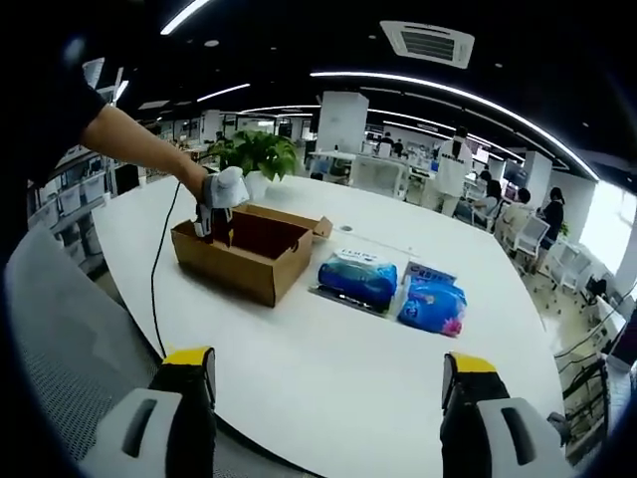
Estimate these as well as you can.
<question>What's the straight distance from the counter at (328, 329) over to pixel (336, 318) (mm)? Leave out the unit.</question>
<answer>29</answer>
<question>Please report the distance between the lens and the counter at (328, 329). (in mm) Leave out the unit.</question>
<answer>328</answer>
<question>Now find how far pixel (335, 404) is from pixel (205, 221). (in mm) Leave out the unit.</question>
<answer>375</answer>
